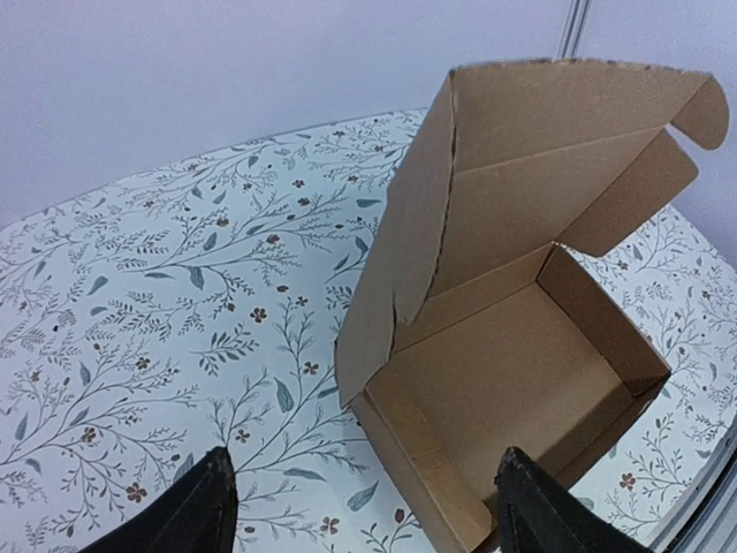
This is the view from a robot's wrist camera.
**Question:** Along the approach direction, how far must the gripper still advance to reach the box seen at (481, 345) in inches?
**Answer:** 9.6 in

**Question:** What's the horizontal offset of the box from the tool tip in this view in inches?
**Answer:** 4.5 in right

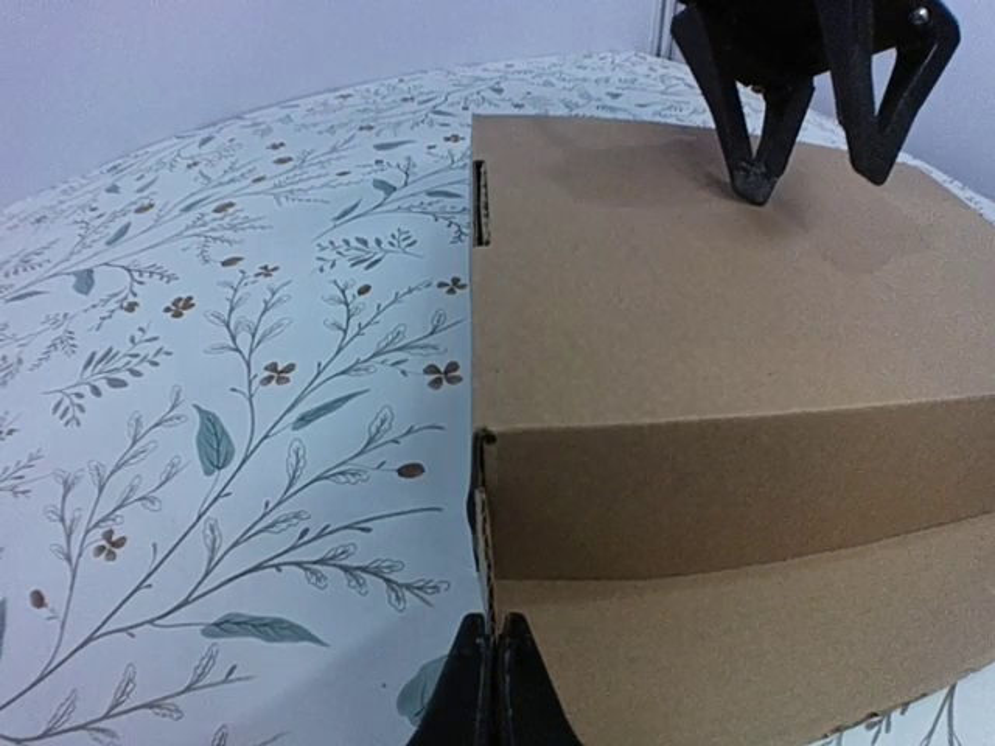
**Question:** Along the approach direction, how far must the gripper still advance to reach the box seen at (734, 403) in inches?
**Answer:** 0.9 in

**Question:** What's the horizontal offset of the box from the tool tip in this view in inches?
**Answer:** 1.8 in right

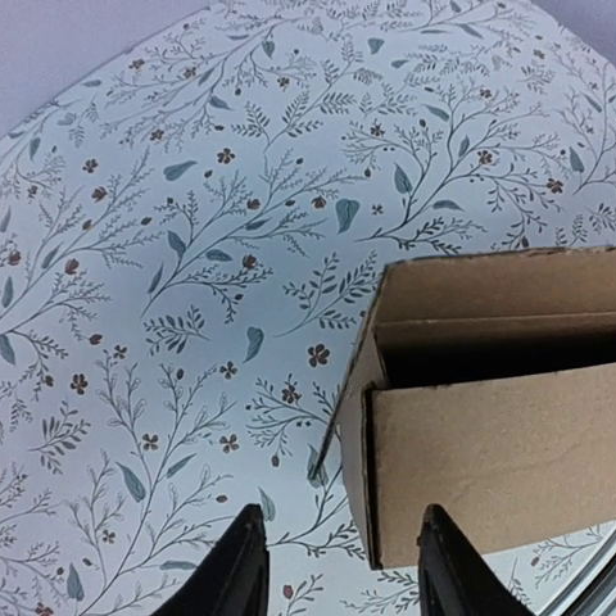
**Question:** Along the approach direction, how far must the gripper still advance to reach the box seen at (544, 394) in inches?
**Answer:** 2.0 in

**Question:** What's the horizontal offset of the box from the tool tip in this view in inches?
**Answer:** 2.7 in right

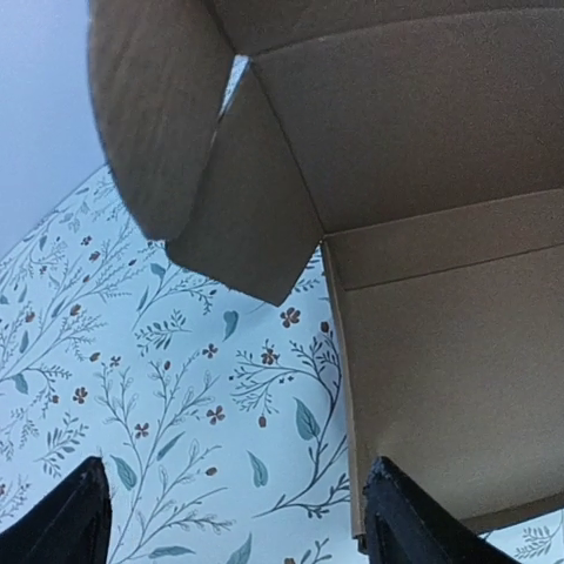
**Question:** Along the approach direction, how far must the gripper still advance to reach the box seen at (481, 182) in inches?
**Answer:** 6.2 in

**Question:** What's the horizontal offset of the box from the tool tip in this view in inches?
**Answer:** 6.0 in right

